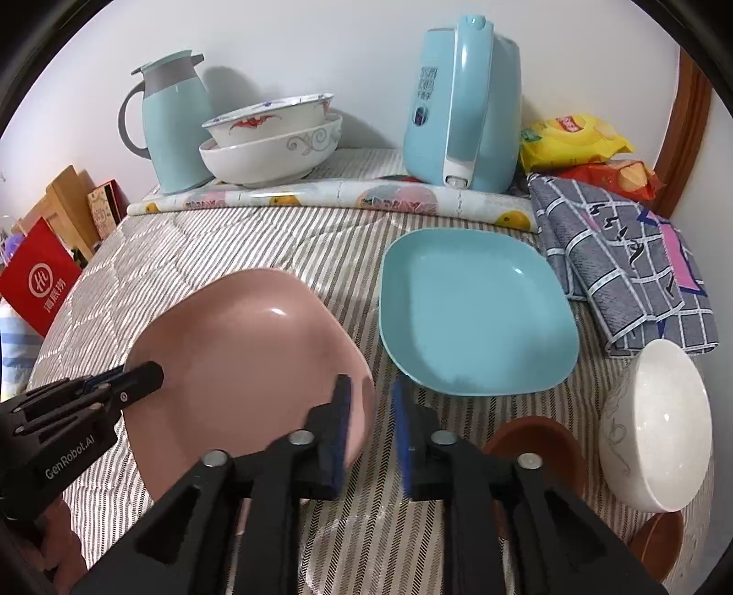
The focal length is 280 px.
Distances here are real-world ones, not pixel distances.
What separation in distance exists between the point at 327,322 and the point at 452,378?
88 millimetres

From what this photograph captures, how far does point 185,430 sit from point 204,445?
0.02m

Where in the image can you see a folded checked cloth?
(628, 266)

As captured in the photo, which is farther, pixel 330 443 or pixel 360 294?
pixel 360 294

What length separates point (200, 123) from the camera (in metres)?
0.30

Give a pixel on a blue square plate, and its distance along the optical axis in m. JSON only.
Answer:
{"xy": [477, 316], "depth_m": 0.201}

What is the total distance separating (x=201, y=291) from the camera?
0.532ft

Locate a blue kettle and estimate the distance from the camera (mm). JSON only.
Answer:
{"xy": [463, 105], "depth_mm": 174}

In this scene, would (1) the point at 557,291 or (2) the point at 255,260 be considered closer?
(1) the point at 557,291

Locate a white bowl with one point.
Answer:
(655, 430)

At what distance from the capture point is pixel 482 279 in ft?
0.71

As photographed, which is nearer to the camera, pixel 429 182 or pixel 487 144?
pixel 487 144

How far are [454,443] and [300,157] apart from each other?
1.012 ft

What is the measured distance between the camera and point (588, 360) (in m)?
0.18

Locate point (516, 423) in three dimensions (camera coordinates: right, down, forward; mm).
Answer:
(79, 61, 131)

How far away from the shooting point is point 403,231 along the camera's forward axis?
265 mm

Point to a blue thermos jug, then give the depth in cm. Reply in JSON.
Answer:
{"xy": [172, 124], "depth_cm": 26.3}

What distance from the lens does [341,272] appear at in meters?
0.23

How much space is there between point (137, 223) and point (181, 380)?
14.16 inches

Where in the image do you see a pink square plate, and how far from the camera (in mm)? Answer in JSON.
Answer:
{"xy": [248, 366], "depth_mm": 160}

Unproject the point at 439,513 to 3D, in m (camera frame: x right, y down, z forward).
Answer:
(0.039, 0.116, 0.128)

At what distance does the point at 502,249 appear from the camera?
21.9cm

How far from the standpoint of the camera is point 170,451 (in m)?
0.12
